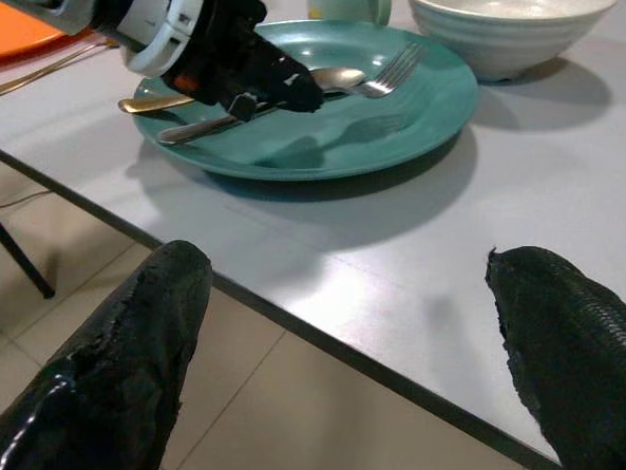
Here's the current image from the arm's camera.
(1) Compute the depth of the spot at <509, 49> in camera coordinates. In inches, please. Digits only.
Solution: 11
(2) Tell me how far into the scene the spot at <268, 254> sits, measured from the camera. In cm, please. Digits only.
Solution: 22
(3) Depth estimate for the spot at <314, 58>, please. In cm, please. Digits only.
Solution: 34
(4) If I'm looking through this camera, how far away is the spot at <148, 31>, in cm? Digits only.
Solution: 19
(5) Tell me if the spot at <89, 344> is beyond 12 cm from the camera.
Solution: No.
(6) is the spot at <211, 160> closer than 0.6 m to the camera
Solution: Yes.
